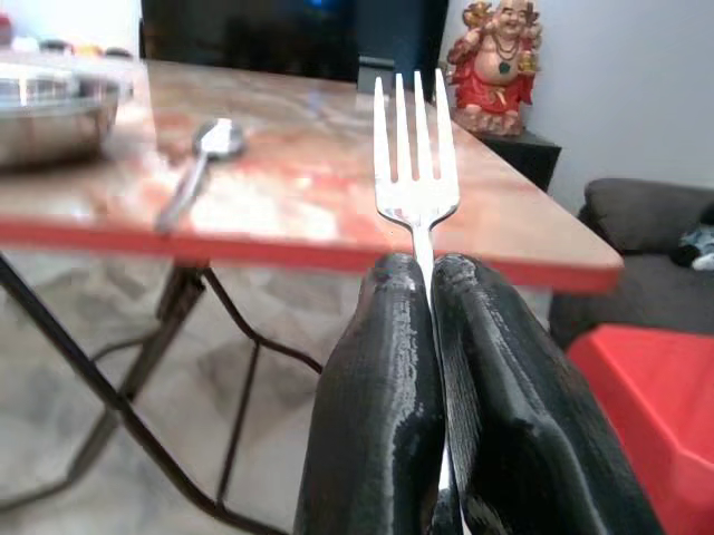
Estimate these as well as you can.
depth reading for the fork @ <418, 201> (centimeters)	12.6
Euclidean distance the fork @ <418, 201> to the spot at <60, 348> (centimeters)	60.4
the spot at <60, 348> range from camera (centimeters)	56.9
larger camera distance the spot at <163, 463> or the spot at <67, 119>	spot at <163, 463>
